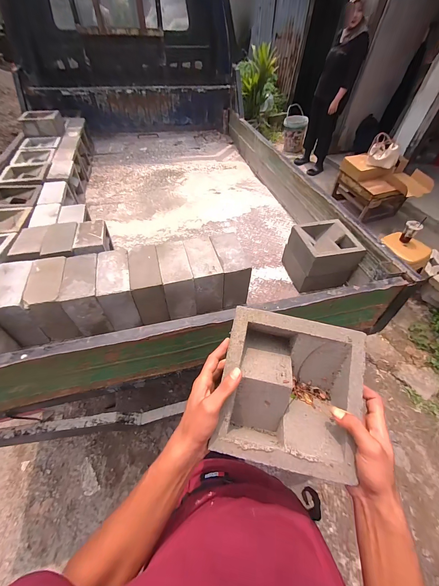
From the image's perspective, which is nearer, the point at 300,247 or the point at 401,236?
the point at 300,247

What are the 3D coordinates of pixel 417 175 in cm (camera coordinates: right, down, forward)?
(166.5, -98.4, 209.0)

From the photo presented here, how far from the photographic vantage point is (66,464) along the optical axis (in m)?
1.218

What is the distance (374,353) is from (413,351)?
233mm

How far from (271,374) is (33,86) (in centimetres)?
232.1

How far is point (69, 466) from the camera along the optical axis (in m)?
1.213

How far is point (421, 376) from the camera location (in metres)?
1.556

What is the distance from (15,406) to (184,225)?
1.034 m

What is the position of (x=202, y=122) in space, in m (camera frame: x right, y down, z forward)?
(-0.149, -1.458, 2.127)

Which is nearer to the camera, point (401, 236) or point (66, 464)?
point (66, 464)

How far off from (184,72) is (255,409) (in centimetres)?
234.5

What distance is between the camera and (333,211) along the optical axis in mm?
1032

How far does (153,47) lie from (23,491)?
8.684ft

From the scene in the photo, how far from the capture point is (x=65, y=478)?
1184 mm

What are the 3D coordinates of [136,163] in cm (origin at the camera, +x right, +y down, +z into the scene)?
(-60.4, -94.4, 181.0)

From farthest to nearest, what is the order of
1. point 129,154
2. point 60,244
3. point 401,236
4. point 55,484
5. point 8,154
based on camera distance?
point 129,154, point 401,236, point 8,154, point 55,484, point 60,244

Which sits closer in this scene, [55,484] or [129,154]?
[55,484]

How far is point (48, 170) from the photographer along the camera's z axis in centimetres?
125.8

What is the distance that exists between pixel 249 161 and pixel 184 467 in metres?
1.966

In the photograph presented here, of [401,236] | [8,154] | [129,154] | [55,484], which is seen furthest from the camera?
[129,154]

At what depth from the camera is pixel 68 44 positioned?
5.248ft

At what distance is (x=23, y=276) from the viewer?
0.769 m

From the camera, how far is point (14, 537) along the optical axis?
1.036 meters
